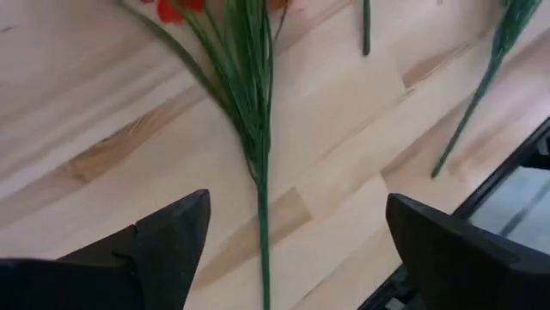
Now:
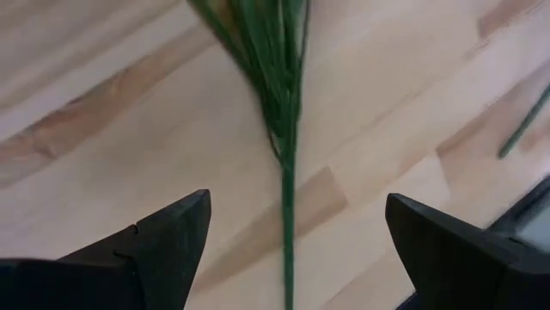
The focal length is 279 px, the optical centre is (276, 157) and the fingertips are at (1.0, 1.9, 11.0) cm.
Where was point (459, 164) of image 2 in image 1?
[400, 182]
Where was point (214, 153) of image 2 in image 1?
[206, 177]
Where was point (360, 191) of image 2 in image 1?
[321, 206]
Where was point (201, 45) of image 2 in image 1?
[197, 99]
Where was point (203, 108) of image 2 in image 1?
[198, 144]
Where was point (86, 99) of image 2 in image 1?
[114, 138]
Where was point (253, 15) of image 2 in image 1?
[234, 79]
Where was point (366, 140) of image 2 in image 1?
[323, 165]
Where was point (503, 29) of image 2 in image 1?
[422, 81]
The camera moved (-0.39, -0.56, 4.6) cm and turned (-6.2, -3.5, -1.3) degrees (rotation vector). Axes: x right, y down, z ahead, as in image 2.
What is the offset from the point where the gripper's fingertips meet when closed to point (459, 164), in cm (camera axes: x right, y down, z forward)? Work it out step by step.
Same point in image 1: (400, 182)
Lens distortion: small
Without the rotation = (400, 182) rotated by (6.2, 3.5, 1.3) degrees = (420, 155)
Parallax in x = 420 - 459 = -39 px
Pixels from centre = 420 - 276 = 144 px
Depth = (focal length · move right - pixels from centre · move ahead) / parallax = (279 · (-0.39) - 144 · 4.6) / (-39) = (-108.81 - 662.4) / (-39) = -771.21 / (-39) = 19.8 cm
Right of the camera = (x - centre x) · depth / focal length = (459 - 276) · 19.8 / 279 = 13.0 cm
Down from the camera = (y - centre y) · depth / focal length = (164 - 157) · 19.8 / 279 = 0.5 cm
Offset = (right, down, depth) - fingertips = (13.0, 0.5, 19.8) - (1.0, 1.9, 11.0) = (12.0, -1.4, 8.8) cm
Between the fingers? no
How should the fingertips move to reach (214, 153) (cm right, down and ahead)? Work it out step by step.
Same point in image 1: (206, 177)
Lens distortion: small
Without the rotation = (206, 177) rotated by (6.2, 3.5, 1.3) degrees = (224, 145)
Parallax in x = 224 - 214 = 10 px
Pixels from centre = 224 - 276 = -52 px
Depth = (focal length · move right - pixels from centre · move ahead) / parallax = (279 · (-0.39) - (-52) · 4.6) / 10 = (-108.81 - (-239.2)) / 10 = 130.39 / 10 = 13.0 cm
Right of the camera = (x - centre x) · depth / focal length = (214 - 276) · 13.0 / 279 = -2.9 cm
Down from the camera = (y - centre y) · depth / focal length = (153 - 157) · 13.0 / 279 = -0.2 cm
Offset = (right, down, depth) - fingertips = (-2.9, -0.2, 13.0) - (1.0, 1.9, 11.0) = (-3.9, -2.1, 2.0) cm
Between the fingers? no
